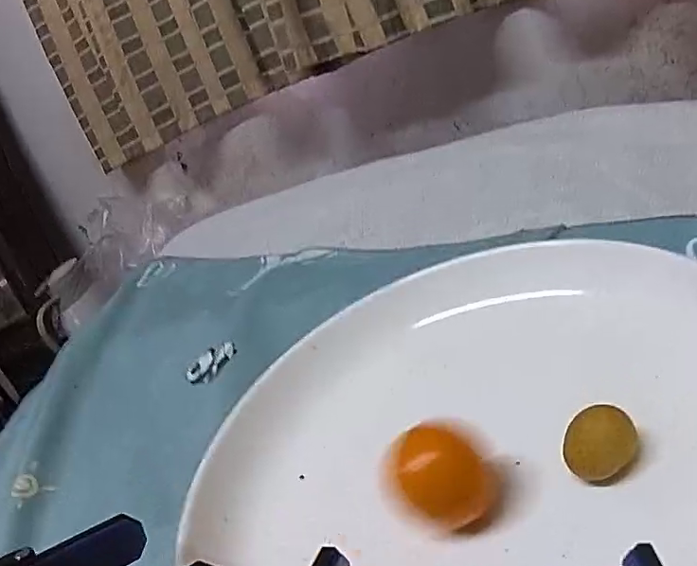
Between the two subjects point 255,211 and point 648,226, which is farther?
point 255,211

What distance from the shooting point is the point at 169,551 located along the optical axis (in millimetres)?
269

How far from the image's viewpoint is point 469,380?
0.264 m

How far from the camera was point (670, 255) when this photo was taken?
0.231 m

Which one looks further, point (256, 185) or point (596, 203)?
point (256, 185)

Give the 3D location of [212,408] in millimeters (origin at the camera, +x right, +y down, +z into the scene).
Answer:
(-87, 75, 355)

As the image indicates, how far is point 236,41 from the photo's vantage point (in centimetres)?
97.0

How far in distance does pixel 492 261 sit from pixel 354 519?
0.149 meters

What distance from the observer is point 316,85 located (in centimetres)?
110.5

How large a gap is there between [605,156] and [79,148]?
1.403 m

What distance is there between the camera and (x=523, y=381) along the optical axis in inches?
9.70

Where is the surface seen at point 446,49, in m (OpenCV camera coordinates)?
(0.149, -0.419, 0.968)

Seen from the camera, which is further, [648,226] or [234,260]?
[234,260]

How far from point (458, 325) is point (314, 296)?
14.8cm

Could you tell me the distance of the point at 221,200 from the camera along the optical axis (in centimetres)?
135.4

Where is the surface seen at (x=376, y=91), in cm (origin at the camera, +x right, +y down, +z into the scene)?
(3.7, -36.4, 106.7)

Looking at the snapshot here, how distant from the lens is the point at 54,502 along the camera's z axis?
14.68 inches

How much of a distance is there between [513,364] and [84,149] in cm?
147.4

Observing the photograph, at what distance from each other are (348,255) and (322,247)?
40 millimetres

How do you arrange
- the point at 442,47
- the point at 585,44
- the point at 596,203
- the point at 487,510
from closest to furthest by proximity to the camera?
the point at 487,510
the point at 596,203
the point at 585,44
the point at 442,47

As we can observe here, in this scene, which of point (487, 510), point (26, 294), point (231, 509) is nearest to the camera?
point (487, 510)

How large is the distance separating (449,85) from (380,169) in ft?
1.615

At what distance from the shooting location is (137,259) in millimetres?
1220
